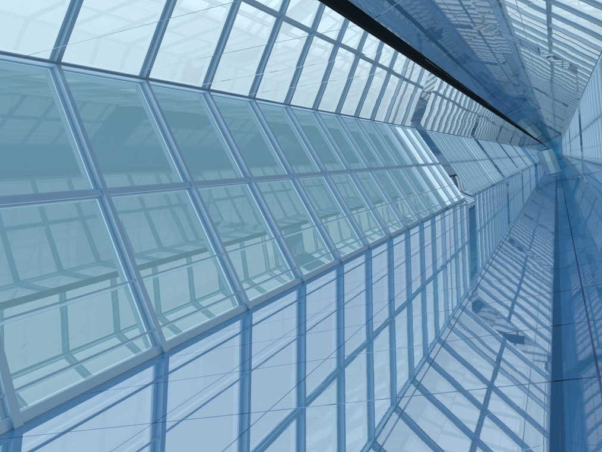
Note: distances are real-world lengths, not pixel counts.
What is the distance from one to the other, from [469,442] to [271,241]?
36.7 meters

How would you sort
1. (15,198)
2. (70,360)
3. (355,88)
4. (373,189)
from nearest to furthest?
(15,198) → (355,88) → (373,189) → (70,360)

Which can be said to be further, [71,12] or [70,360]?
[70,360]

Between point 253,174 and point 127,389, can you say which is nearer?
point 127,389

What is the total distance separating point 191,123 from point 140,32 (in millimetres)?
40757

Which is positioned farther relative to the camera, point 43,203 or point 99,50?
point 99,50

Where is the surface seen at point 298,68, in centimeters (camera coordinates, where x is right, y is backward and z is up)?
(-4, -958, 302)

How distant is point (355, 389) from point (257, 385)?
104cm

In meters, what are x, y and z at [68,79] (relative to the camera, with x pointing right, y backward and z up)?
(-25.20, -52.31, 15.23)

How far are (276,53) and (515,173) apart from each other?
2159 inches

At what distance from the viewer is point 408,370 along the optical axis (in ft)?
12.6

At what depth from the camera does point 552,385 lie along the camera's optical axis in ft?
9.73

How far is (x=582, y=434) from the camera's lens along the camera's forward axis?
2442 millimetres

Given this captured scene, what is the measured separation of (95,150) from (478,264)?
5104cm

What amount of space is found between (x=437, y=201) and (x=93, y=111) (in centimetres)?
4120

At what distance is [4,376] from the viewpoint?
544cm

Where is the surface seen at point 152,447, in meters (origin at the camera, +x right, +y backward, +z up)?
(-0.95, -3.80, -1.35)

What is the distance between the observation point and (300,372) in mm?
4533

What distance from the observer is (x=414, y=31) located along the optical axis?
26.0 ft

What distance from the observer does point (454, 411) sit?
3.01m

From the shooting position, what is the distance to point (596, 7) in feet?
38.6

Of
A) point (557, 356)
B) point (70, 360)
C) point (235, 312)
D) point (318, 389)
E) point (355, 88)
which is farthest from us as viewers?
point (70, 360)

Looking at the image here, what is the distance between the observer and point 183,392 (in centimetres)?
493
